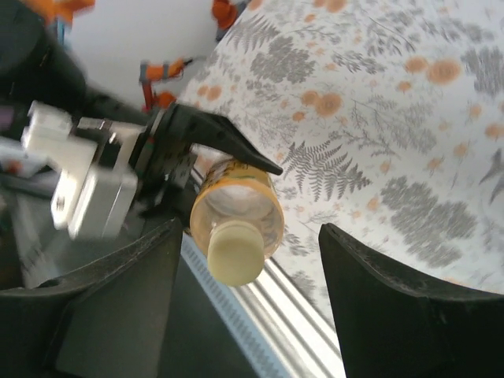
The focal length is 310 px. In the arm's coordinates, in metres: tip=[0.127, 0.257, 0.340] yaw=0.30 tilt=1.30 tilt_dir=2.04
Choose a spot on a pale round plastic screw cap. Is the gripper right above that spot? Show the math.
Pale round plastic screw cap: at (235, 256)
Where the gripper would land: (380, 281)
Error right in the picture ≈ -0.015 m
Error up in the picture ≈ -0.011 m (measured parallel to the ground, though from here the point appears above the landing spot)
Picture right, in the arm's axes = (cos(yaw), sin(yaw)) = (cos(0.30), sin(0.30)) = (0.955, 0.296)
Picture up, in the arm's axes = (-sin(yaw), cos(yaw)) = (-0.296, 0.955)
Move = error right × picture right + error up × picture up = -0.015 × (0.955, 0.296) + (-0.011) × (-0.296, 0.955) = (-0.011, -0.015) m
Target = tip + move = (0.127, 0.257) + (-0.011, -0.015) = (0.116, 0.242) m
Distance to move = √((-0.011)² + (-0.015)²) = 0.019 m
Lined up (within 0.02 m)? 0.019 < 0.02, so yes
